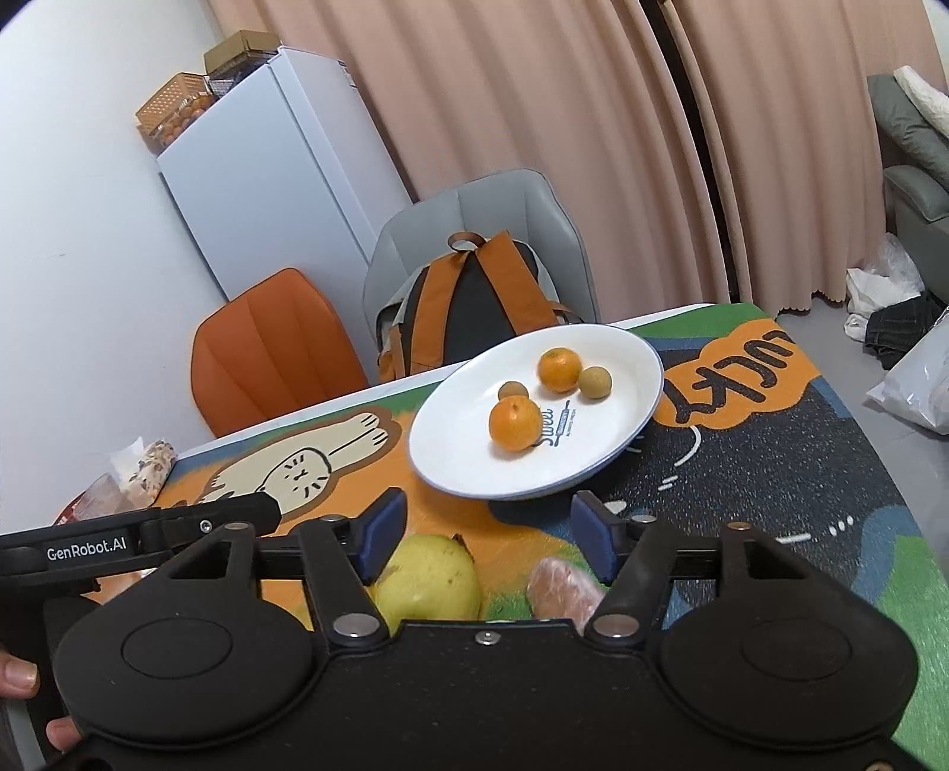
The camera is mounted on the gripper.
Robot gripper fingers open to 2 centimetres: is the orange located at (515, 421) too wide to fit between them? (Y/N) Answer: Y.
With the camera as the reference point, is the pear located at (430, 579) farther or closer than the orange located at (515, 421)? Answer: Closer.
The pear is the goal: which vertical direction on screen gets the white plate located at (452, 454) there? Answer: Down.
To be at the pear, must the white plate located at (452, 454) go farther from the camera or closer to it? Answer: Closer.
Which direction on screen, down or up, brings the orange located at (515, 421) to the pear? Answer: Down.
